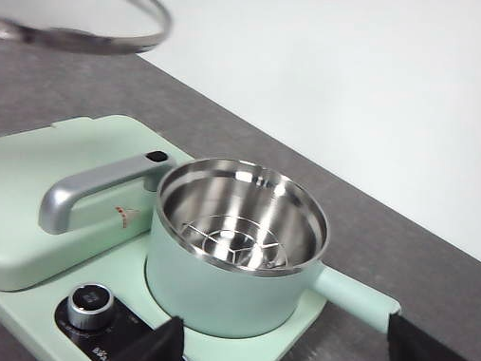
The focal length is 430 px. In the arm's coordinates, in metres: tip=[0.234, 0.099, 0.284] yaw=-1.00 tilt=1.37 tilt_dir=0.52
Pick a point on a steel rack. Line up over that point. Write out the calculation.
Steel rack: at (232, 242)
Going straight down, the gripper lands: below the picture
Error right in the picture ≈ -0.010 m
Error up in the picture ≈ 0.255 m
Picture right, in the arm's axes = (cos(yaw), sin(yaw)) = (cos(-1.00), sin(-1.00)) = (0.540, -0.841)
Picture up, in the arm's axes = (-sin(yaw), cos(yaw)) = (0.841, 0.540)
Move = error right × picture right + error up × picture up = -0.010 × (0.540, -0.841) + 0.255 × (0.841, 0.540) = (0.209, 0.146) m
Target = tip + move = (0.234, 0.099) + (0.209, 0.146) = (0.443, 0.245) m
Distance to move = √(0.209² + 0.146²) = 0.255 m
Lined up before moving (within 0.02 m)? 0.255 ≥ 0.02, so no
